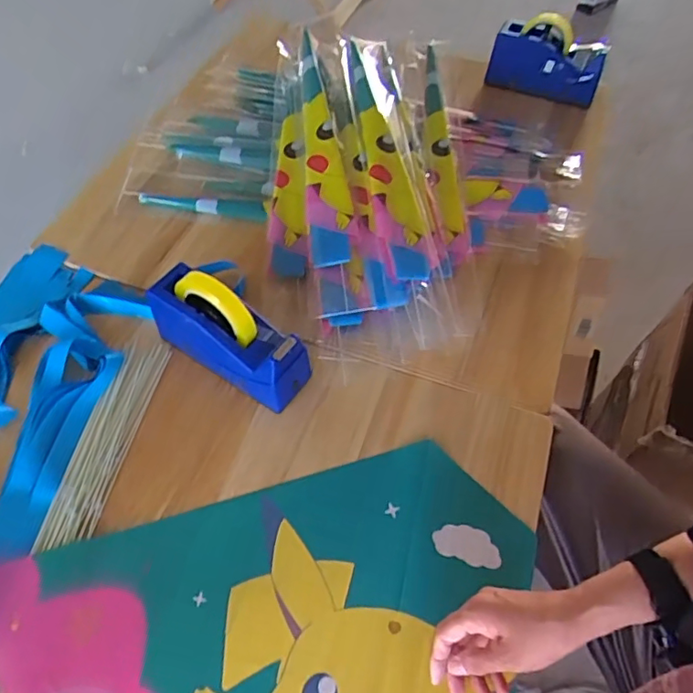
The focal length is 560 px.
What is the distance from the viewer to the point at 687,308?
3.043 ft

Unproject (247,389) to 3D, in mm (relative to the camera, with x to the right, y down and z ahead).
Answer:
(-124, 53, 698)

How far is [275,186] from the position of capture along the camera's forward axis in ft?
2.97

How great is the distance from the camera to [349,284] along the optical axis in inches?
30.83

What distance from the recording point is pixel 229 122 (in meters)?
1.02

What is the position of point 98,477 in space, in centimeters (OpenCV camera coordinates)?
(-28.4, 15.0, 63.9)

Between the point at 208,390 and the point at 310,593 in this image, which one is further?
the point at 208,390

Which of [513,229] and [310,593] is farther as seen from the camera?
[513,229]

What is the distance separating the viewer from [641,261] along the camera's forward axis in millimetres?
1724

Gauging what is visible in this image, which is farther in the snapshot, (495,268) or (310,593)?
(495,268)

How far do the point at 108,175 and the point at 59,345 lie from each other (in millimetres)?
333

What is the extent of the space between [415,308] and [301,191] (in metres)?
0.27

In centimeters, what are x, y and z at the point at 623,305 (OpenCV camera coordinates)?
(85.9, -12.7, 177.0)

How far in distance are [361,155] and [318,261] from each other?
0.699ft

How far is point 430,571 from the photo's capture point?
0.59 m

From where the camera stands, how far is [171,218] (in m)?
0.91

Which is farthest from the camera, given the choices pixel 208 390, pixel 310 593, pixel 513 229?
pixel 513 229

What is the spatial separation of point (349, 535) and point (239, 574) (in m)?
0.12

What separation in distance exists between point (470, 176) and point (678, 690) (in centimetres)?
78.9

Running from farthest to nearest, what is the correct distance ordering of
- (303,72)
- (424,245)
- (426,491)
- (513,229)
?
(303,72) → (513,229) → (424,245) → (426,491)

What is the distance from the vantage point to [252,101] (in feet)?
3.55

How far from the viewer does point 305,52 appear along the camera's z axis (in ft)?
3.34

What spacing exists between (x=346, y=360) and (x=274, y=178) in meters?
0.37
